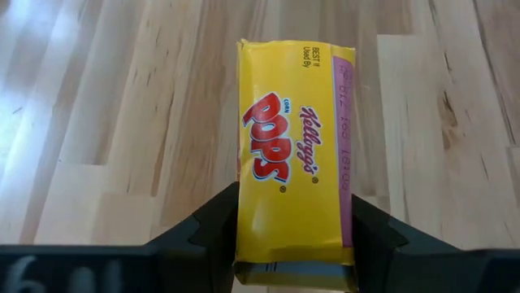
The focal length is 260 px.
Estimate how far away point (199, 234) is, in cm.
6.3
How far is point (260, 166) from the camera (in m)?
0.069
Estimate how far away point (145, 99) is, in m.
0.231
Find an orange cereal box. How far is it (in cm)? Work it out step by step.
Pixel: (295, 72)
Edge pixels: (294, 260), (296, 40)
Size in the image = sqrt((296 - 294)^2 + (260 - 40)^2) = 220 px
Actual size ≈ 6.2 cm
Depth = focal length * actual size / size in the image = 260 * 6.2 / 220 = 7.3 cm
